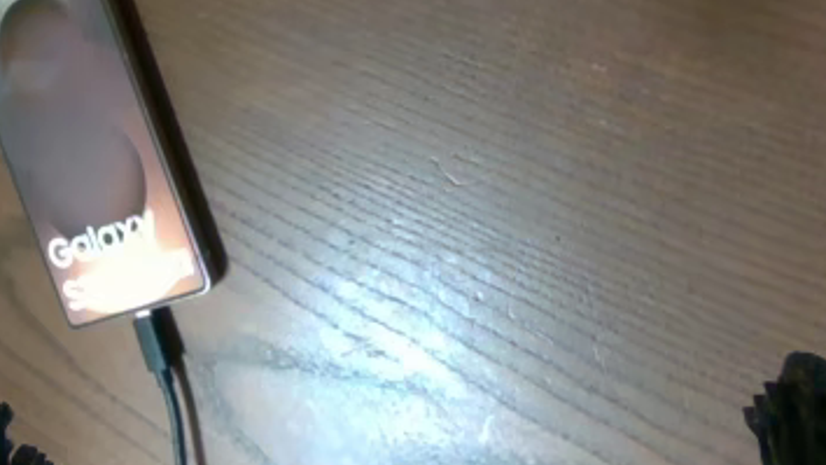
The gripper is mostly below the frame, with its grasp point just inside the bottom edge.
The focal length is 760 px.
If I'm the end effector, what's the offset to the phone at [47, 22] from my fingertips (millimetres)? Head 124 millimeters left, 0 millimeters up and 222 millimeters forward.
